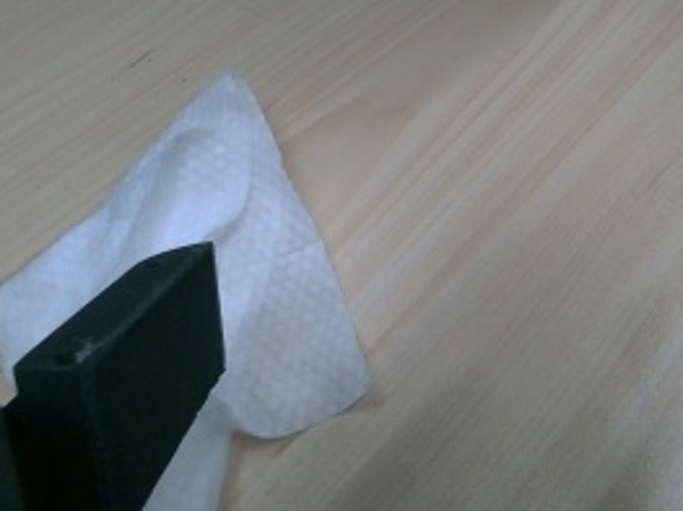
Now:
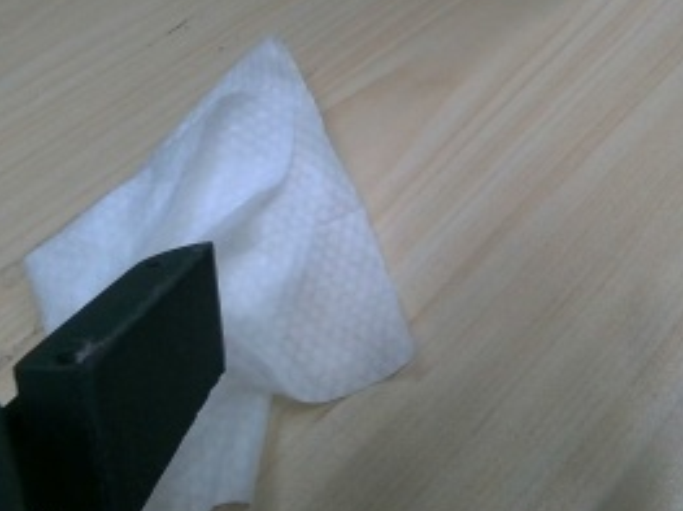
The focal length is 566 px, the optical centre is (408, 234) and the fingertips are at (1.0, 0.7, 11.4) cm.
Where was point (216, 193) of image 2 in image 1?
[175, 229]
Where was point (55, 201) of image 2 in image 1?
[17, 238]
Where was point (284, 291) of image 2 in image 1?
[243, 326]
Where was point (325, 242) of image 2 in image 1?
[284, 275]
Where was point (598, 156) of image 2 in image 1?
[553, 181]
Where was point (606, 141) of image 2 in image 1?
[560, 165]
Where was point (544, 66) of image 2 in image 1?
[500, 92]
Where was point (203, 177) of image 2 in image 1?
[161, 214]
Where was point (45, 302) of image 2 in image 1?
[4, 344]
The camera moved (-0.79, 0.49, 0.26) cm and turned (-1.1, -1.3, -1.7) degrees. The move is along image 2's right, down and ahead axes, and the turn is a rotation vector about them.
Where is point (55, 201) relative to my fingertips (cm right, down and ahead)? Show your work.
Same point in image 1: (17, 238)
Lens distortion: small
Without the rotation = (17, 238) rotated by (1.1, 1.3, 1.7) degrees = (36, 216)
Disparity in x = 36 - 55 = -19 px
Pixels from centre = 36 - 408 = -372 px
Depth = (focal length * move right - pixels from centre * move ahead) / disparity = (566 * (-0.79) - (-372) * 0.26) / (-19) = (-447.14 - (-96.72)) / (-19) = -350.42 / (-19) = 18.4 cm
Right of the camera = (x - centre x) * depth / focal length = (55 - 408) * 18.4 / 566 = -11.5 cm
Down from the camera = (y - centre y) * depth / focal length = (201 - 234) * 18.4 / 566 = -1.1 cm
From the fingertips = (right, down, depth) - fingertips = (-11.5, -1.1, 18.4) - (1.0, 0.7, 11.4) = (-12.5, -1.8, 7.0) cm
Is that point where the fingertips would close? no
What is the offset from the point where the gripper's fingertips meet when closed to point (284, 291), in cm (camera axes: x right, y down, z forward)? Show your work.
Same point in image 1: (243, 326)
Lens distortion: small
Without the rotation = (243, 326) rotated by (1.1, 1.3, 1.7) degrees = (255, 310)
Disparity in x = 255 - 284 = -29 px
Pixels from centre = 255 - 408 = -153 px
Depth = (focal length * move right - pixels from centre * move ahead) / disparity = (566 * (-0.79) - (-153) * 0.26) / (-29) = (-447.14 - (-39.78)) / (-29) = -407.36 / (-29) = 14.0 cm
Right of the camera = (x - centre x) * depth / focal length = (284 - 408) * 14.0 / 566 = -3.1 cm
Down from the camera = (y - centre y) * depth / focal length = (291 - 234) * 14.0 / 566 = 1.4 cm
From the fingertips = (right, down, depth) - fingertips = (-3.1, 1.4, 14.0) - (1.0, 0.7, 11.4) = (-4.1, 0.7, 2.6) cm
Is that point where the fingertips would close? no
